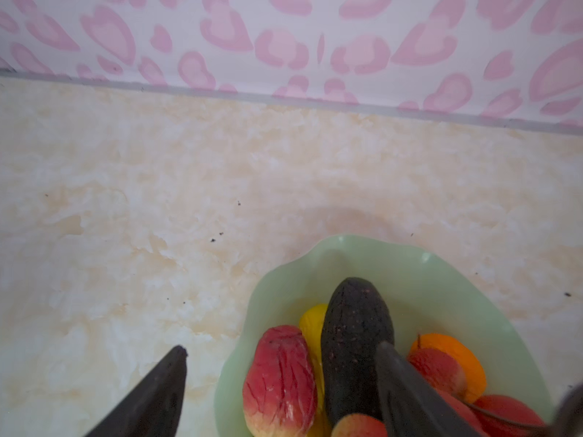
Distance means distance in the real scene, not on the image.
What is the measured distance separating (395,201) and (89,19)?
1.565ft

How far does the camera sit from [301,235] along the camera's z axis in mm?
283

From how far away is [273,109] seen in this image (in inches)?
14.28

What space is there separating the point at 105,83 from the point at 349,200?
43.2 cm

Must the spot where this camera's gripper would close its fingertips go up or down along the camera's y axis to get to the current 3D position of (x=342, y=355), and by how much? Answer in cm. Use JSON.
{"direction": "down", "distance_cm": 3.4}

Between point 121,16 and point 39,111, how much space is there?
18.8 centimetres

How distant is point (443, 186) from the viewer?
312 mm

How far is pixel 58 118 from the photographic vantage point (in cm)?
35.1

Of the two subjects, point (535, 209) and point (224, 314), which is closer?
point (224, 314)

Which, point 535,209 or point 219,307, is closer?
point 219,307

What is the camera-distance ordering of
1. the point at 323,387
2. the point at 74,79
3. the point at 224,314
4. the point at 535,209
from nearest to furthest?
1. the point at 323,387
2. the point at 224,314
3. the point at 535,209
4. the point at 74,79

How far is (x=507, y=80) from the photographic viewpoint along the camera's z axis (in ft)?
1.108

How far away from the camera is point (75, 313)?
24.2 centimetres

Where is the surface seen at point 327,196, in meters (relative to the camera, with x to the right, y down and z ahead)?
(0.043, -0.025, 0.304)

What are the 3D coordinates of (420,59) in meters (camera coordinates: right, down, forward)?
(0.167, -0.194, 0.328)

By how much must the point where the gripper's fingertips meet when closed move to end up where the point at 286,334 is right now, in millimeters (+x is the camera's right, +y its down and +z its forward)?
(2, 31, 90)

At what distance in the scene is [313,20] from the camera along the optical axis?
0.303 m

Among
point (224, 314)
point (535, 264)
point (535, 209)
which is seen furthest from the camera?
point (535, 209)

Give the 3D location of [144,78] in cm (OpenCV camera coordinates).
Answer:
(-24.7, -21.9, 39.9)

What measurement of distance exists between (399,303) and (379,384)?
0.145 meters

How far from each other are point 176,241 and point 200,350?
0.114m

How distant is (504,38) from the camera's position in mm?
298

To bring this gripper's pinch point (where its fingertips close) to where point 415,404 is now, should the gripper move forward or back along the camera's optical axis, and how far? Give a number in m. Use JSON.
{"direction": "back", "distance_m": 0.026}

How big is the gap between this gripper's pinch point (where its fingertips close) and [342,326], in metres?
0.088

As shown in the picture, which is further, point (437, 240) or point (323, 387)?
point (437, 240)

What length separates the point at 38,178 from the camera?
1.008 ft

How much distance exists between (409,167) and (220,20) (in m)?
0.303
